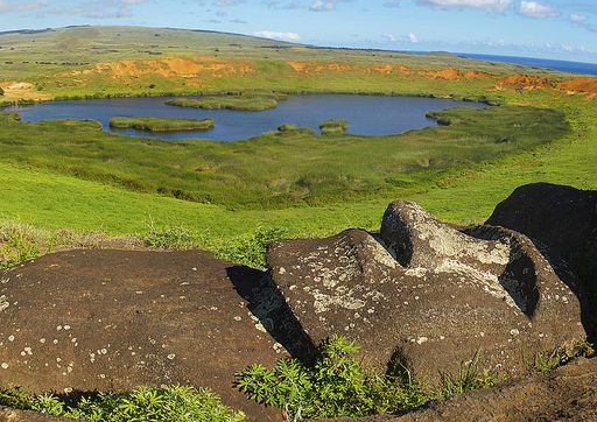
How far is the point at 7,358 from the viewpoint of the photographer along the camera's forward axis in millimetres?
11165

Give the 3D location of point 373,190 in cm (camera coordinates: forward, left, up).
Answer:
(5773, -767, 209)

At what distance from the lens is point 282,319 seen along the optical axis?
11832mm

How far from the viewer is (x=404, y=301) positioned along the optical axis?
36.9ft

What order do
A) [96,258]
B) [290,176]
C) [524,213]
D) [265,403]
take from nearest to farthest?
[265,403]
[96,258]
[524,213]
[290,176]

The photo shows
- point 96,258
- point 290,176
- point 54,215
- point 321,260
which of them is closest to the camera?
point 321,260

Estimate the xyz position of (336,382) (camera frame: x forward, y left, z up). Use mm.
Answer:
(10070, -671, -3058)

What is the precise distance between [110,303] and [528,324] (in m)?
8.75

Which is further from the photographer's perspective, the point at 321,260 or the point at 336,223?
the point at 336,223

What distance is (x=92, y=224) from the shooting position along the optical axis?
124 feet

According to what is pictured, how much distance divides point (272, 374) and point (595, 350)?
635 centimetres

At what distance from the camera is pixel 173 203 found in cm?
4962

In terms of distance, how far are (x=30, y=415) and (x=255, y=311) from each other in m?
5.49

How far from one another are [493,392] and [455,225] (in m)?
11.4

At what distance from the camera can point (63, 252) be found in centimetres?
1507

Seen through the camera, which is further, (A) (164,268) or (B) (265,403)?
(A) (164,268)

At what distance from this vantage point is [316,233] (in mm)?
30318

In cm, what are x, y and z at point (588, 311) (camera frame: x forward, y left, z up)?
(1186, -598, -208)

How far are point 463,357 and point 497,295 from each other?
1.78m

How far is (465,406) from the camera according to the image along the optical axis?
8086 mm

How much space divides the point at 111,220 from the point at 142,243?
20708 millimetres

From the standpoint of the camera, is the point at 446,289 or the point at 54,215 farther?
the point at 54,215

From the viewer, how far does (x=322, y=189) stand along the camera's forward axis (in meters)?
58.0
